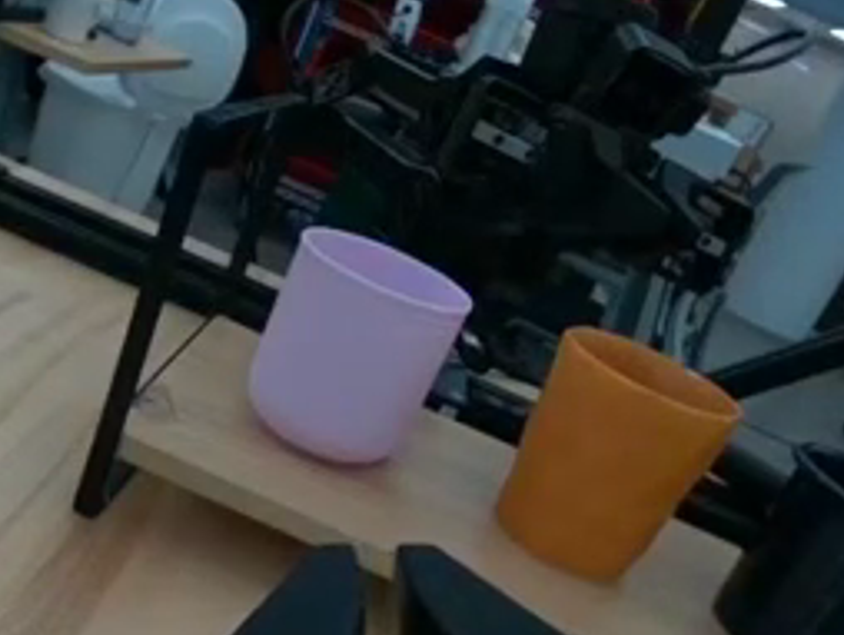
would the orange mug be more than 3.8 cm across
Yes.
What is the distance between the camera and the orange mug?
I'd say 48.2 cm.
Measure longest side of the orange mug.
That's around 12.0 cm.
